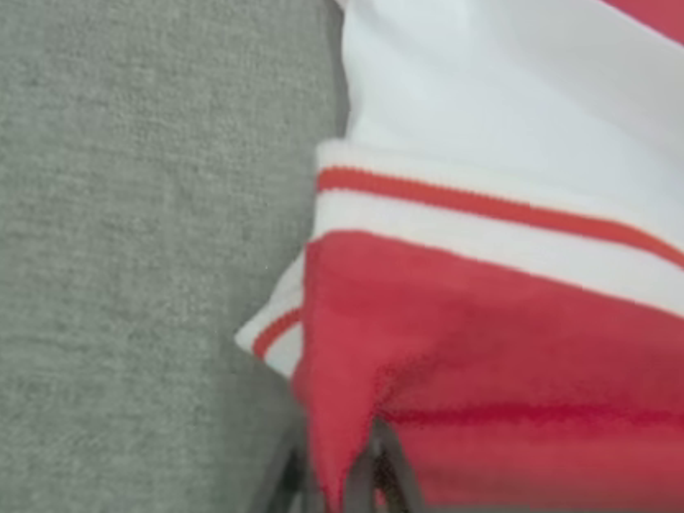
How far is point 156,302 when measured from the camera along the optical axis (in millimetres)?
124

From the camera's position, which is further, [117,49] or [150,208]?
[117,49]

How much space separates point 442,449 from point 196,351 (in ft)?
0.132

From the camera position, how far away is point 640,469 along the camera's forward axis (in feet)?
0.405

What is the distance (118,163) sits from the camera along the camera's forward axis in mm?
142

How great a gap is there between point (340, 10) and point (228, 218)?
0.087 meters

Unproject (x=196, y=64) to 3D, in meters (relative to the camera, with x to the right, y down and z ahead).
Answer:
(-0.029, -0.038, 0.168)

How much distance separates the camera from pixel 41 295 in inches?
4.66

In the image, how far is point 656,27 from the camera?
24.4 cm

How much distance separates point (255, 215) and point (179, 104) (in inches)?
1.18

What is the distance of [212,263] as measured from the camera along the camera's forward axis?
0.133 meters

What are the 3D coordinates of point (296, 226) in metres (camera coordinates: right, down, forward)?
(-0.008, -0.005, 0.145)

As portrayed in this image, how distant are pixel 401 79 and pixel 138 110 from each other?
2.32 inches

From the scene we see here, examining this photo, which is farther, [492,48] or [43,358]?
[492,48]

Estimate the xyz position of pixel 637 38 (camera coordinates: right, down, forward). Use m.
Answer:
(0.072, -0.052, 0.208)

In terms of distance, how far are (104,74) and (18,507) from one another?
0.089m

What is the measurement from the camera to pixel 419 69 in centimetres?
18.6

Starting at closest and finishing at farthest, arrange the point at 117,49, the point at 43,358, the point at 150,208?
the point at 43,358 → the point at 150,208 → the point at 117,49

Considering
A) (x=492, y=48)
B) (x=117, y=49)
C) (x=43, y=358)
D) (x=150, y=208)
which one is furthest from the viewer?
(x=492, y=48)

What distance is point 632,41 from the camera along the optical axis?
207 mm

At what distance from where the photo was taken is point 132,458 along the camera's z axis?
106mm

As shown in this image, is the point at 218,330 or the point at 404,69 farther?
the point at 404,69

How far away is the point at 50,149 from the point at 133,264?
0.028 meters
